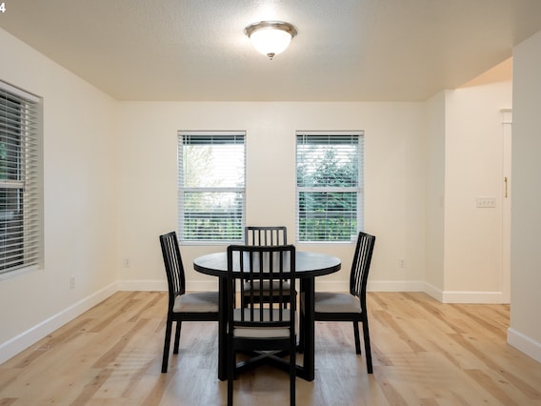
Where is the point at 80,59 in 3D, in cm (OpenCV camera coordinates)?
(-171, -129, 345)

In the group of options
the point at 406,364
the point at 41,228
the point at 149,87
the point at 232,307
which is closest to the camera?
the point at 232,307

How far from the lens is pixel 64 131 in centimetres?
369

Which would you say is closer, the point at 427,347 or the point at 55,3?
the point at 55,3

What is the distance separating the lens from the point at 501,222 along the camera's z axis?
4.39 metres

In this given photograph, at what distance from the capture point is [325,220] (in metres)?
5.07

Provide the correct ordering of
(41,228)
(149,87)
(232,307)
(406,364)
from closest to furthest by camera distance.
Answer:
1. (232,307)
2. (406,364)
3. (41,228)
4. (149,87)

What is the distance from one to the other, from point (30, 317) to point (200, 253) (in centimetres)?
213

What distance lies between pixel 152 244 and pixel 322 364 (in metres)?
2.93

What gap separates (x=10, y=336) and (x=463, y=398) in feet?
10.4

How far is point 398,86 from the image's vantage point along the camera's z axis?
431 cm

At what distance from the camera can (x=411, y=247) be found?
500 cm

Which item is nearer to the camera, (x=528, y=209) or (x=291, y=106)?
(x=528, y=209)

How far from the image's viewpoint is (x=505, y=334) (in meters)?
3.44

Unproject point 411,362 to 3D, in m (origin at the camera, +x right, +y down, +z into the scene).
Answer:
(1.04, 1.17, 2.82)

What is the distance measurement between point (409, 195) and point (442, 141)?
32.7 inches

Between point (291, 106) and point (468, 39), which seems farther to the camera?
point (291, 106)

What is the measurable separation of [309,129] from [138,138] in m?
2.21

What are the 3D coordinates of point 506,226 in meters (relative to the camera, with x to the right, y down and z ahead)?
(2.67, 0.26, 4.38)

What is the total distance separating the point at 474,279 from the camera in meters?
4.43

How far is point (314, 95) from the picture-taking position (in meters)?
4.66

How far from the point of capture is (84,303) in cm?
402

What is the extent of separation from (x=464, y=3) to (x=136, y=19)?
217 centimetres
